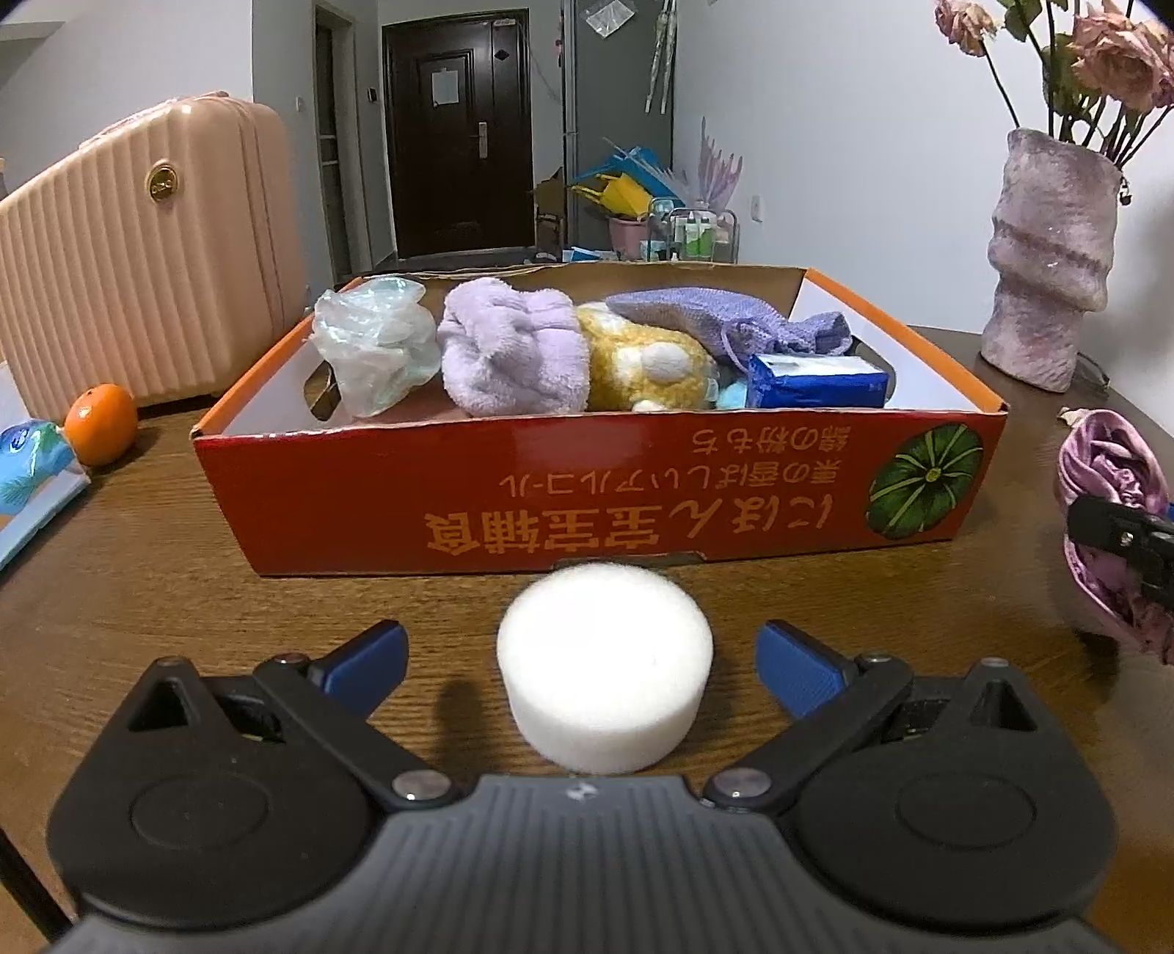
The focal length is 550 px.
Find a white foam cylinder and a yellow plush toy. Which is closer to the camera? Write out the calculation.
White foam cylinder: at (604, 665), depth ~ 14.0 cm
Yellow plush toy: at (646, 368), depth ~ 26.7 cm
Comparison: 14.0 < 26.7
Closer to the camera: white foam cylinder
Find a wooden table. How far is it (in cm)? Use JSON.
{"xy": [184, 588], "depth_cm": 20.1}
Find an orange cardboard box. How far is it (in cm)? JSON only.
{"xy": [588, 500], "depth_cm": 19.1}
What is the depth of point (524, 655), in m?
0.14
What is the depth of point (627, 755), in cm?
13.6
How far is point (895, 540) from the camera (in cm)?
21.7
